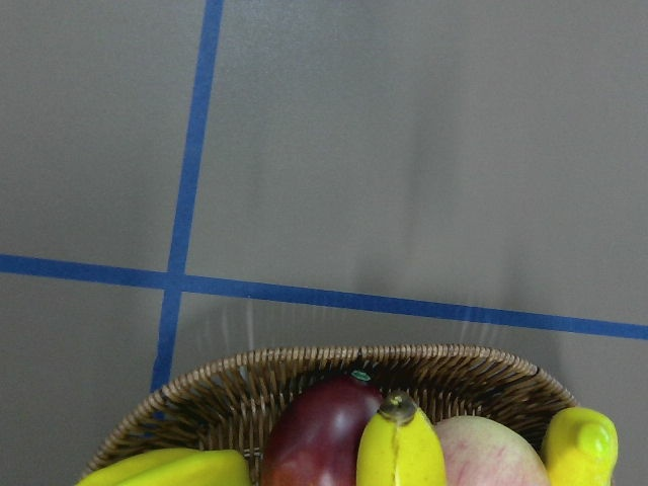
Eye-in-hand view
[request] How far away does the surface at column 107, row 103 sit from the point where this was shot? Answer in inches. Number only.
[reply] 10.4
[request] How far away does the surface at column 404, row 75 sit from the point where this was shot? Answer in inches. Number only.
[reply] 11.5
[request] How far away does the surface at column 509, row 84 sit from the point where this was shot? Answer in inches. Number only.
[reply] 11.9
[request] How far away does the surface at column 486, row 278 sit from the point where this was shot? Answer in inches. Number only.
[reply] 12.0
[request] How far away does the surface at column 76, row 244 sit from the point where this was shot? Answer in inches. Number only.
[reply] 10.4
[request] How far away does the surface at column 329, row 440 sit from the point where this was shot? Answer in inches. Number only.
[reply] 8.9
